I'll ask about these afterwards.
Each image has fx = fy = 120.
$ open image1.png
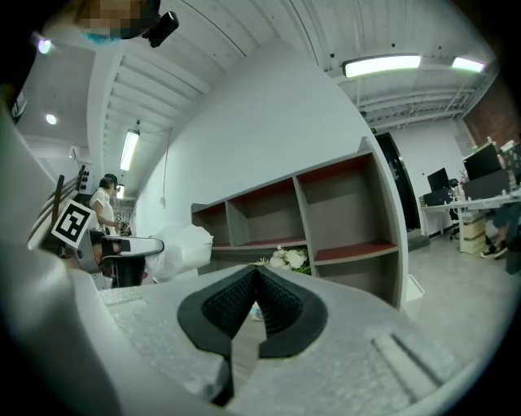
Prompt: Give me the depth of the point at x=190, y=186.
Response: The camera is 37.0 inches from the point at x=190, y=186.

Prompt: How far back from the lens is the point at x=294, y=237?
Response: The depth is 19.5 inches.

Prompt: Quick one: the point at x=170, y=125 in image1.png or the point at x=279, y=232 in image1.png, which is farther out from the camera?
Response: The point at x=170, y=125 in image1.png is the farther one.

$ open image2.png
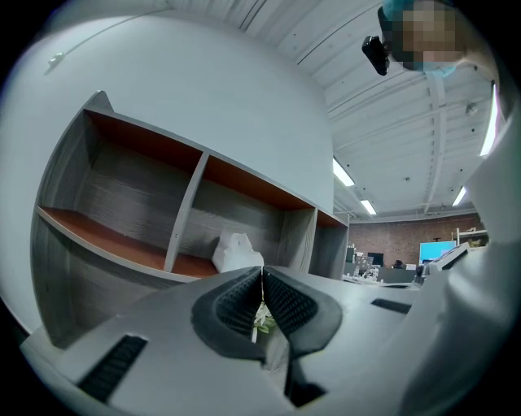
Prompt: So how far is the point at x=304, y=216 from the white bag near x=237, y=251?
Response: ~8.9 inches

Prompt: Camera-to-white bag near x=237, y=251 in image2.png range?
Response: Around 8.8 inches.

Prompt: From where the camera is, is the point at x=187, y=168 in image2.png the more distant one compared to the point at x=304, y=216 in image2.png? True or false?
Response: False.

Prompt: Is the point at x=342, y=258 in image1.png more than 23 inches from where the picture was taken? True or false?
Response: False.

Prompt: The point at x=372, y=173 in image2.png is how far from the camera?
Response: Around 82.5 inches.

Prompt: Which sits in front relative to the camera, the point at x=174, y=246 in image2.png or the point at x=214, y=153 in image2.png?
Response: The point at x=174, y=246 in image2.png is the nearer one.

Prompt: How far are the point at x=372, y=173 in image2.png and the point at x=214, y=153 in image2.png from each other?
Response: Looks like 126.9 inches.

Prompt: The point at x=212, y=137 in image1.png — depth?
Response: Estimated at 33.3 inches.

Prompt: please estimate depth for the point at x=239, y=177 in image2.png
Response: 10.2 inches, roughly.

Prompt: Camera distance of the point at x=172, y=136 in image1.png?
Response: Depth: 54.1 inches.

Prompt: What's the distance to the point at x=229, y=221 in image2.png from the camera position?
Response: About 13.1 inches from the camera.

